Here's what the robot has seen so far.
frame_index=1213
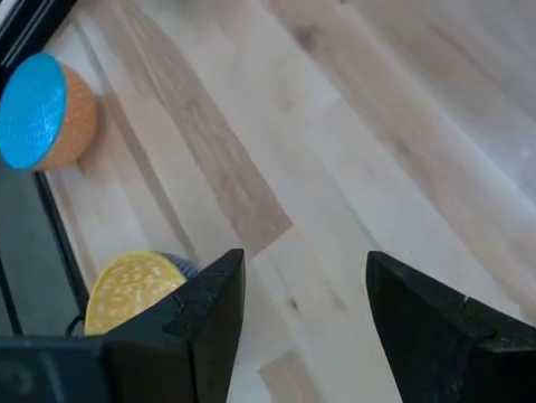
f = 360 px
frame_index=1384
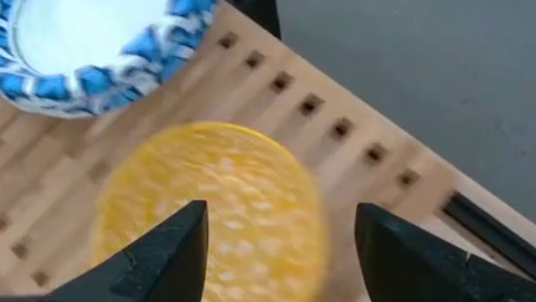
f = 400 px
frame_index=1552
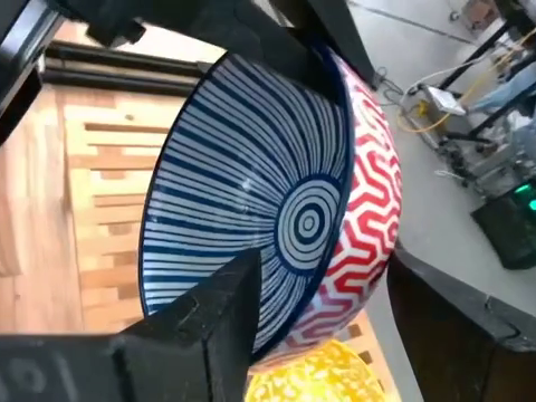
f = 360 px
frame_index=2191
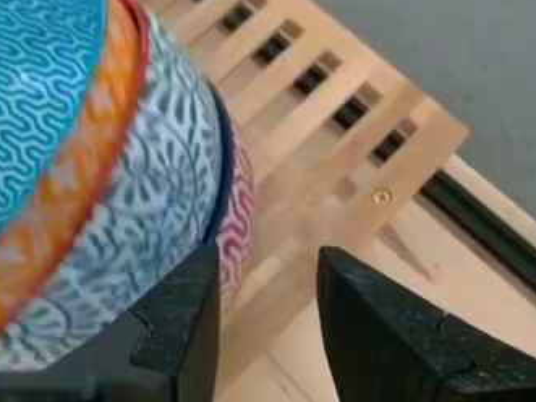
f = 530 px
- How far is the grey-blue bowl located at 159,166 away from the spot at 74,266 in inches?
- 1.3 inches
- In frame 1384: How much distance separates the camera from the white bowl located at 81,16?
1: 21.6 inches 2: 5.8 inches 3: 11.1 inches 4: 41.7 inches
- 3
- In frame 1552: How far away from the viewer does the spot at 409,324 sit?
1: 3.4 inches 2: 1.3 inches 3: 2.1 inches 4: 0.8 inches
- 1
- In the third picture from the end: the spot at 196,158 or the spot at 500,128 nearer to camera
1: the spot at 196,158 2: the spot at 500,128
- 1
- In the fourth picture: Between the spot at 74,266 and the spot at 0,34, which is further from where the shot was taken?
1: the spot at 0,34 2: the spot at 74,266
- 1
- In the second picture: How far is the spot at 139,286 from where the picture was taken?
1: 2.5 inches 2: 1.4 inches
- 1
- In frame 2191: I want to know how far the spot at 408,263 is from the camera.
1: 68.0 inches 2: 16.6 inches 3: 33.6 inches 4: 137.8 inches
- 2
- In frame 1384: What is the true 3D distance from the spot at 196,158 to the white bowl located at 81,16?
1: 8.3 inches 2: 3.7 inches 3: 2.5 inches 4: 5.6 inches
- 4
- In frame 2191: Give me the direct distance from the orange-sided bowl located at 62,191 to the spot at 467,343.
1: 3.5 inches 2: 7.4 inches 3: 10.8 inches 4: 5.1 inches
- 1
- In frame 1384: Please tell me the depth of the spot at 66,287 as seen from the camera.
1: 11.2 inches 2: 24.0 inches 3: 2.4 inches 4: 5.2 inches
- 3
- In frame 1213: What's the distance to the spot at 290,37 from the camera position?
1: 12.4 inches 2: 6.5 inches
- 1
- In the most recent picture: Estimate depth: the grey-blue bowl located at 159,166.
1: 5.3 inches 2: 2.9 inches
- 1
